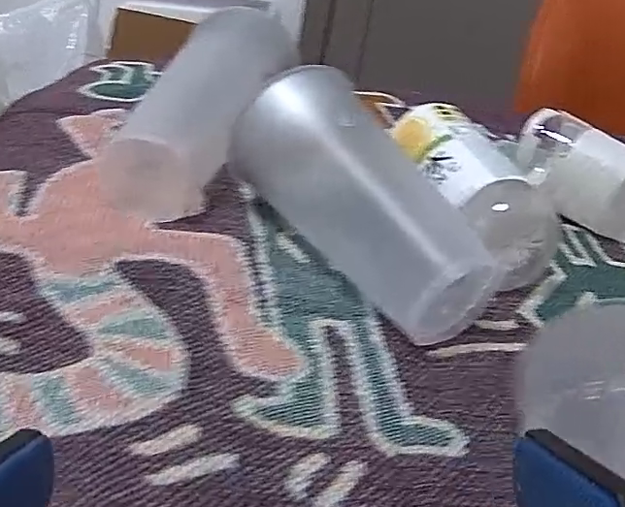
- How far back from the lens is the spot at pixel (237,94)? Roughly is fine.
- 41 centimetres
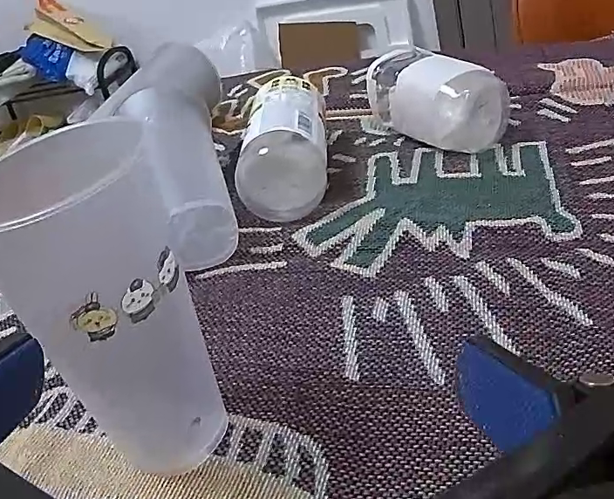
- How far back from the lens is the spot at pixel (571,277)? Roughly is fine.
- 33 centimetres
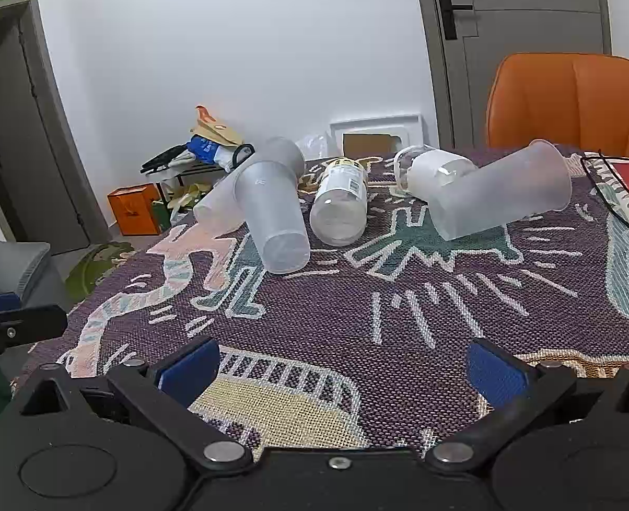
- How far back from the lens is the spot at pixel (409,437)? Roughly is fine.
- 21 centimetres
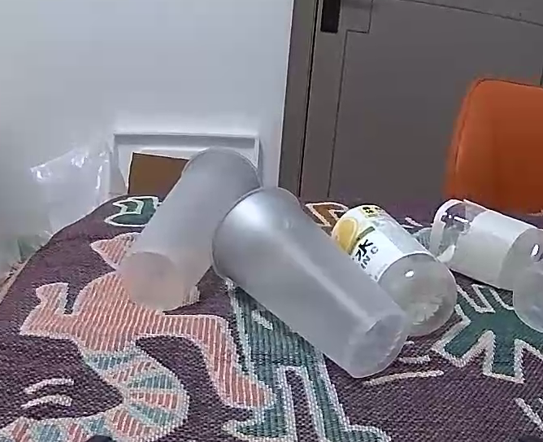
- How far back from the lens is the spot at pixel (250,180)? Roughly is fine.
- 56 centimetres
